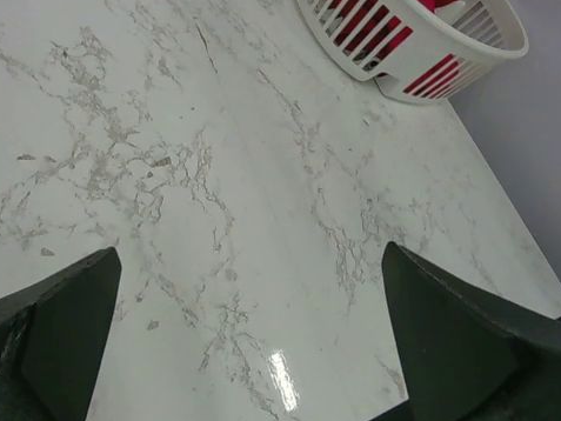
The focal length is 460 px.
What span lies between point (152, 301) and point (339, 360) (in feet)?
0.648

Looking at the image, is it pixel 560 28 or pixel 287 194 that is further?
pixel 560 28

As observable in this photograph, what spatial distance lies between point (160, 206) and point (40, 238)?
0.370ft

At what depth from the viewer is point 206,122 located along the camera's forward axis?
52.5 centimetres

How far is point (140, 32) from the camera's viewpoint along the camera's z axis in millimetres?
539

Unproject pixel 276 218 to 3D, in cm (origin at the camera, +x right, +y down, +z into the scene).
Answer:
(-0.4, 0.8, 51.1)

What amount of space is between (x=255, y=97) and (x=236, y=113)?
4.9 centimetres

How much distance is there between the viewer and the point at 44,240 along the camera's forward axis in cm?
36.4

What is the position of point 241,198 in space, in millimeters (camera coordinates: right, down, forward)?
(-42, -13, 499)

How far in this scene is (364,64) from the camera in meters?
0.711

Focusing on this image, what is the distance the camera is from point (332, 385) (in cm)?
44.8

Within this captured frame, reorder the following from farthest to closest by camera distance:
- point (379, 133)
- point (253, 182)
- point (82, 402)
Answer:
point (379, 133) > point (253, 182) > point (82, 402)

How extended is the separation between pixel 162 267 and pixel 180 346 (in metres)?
0.071

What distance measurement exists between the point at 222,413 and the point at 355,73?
0.546 metres

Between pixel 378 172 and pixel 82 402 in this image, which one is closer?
pixel 82 402

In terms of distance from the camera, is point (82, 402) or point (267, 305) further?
point (267, 305)

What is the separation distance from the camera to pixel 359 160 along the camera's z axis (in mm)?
646

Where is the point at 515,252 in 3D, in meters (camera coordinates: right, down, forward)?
(0.372, 0.066, 0.750)

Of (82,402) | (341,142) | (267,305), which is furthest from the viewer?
(341,142)

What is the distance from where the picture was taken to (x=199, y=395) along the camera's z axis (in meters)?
0.374

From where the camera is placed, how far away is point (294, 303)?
469 millimetres

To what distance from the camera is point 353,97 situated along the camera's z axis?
2.363 ft

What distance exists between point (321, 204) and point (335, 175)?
0.060 m
